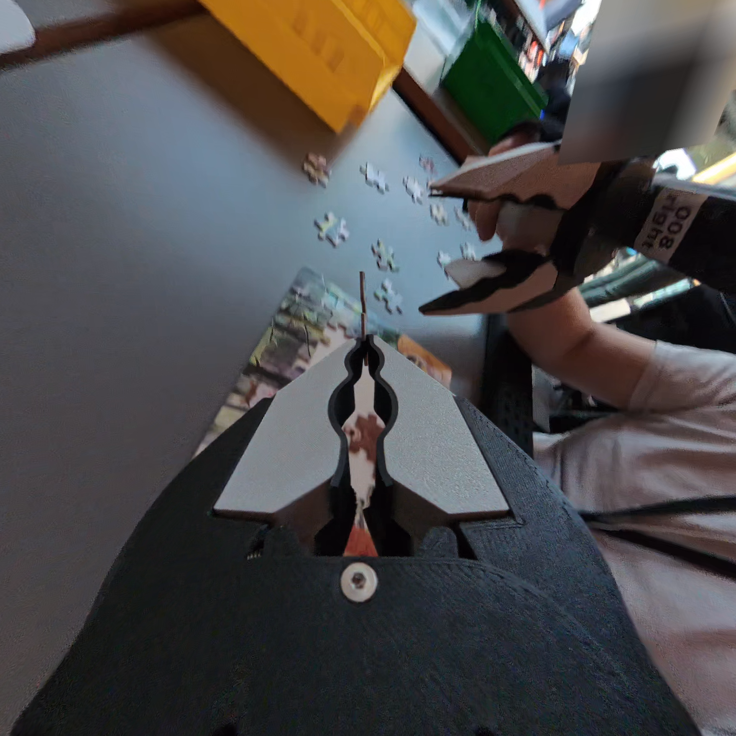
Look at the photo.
the depth at the yellow bin at x=318, y=51? No need to be exact. -> 342 mm, roughly.
So how far away from us is the surface at x=378, y=423 in this picture? No need to be exact. -> That's 294 mm.
From this vantage point, how far off is the surface at x=110, y=275? No need to be exact. -> Close to 203 mm.
is the green bin at x=493, y=87 more distant from the lens than the surface at x=185, y=190
(Y/N) -> Y
Work out how far the surface at x=526, y=510 is from the camera's viewpoint. No need to be exact. -> 64 mm, roughly.
What depth would a depth sensor at the camera report for the surface at x=715, y=303? No need to be exact. -> About 1247 mm from the camera.
